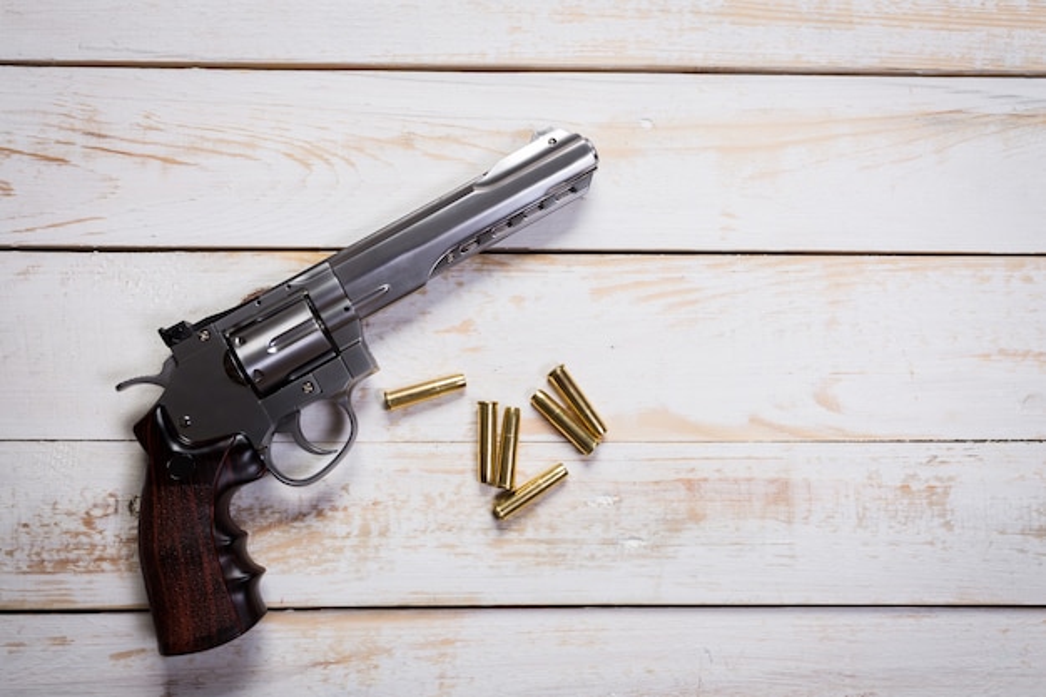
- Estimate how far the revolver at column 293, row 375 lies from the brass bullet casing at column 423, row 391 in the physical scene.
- 7.2 centimetres
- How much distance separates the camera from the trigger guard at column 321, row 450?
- 68.1 centimetres
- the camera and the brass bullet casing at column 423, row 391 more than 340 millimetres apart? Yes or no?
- yes
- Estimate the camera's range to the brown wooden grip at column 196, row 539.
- 64.7 centimetres
